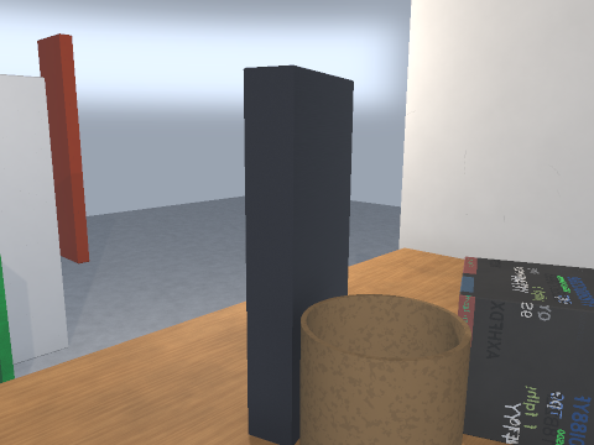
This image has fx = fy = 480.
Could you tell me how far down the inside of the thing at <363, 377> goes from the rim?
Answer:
10.3 cm.
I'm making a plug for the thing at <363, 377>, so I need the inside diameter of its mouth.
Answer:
9.3 cm.
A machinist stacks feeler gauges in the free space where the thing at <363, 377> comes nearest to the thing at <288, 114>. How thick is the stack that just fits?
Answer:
1.0 cm.
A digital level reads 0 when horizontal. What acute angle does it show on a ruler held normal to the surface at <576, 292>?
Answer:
90°.
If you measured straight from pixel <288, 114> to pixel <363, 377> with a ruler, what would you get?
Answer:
15.7 cm.
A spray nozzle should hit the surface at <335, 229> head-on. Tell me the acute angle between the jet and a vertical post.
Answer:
90°.
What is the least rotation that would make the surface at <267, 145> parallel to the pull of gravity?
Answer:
0°.
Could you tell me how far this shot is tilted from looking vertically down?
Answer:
79°.
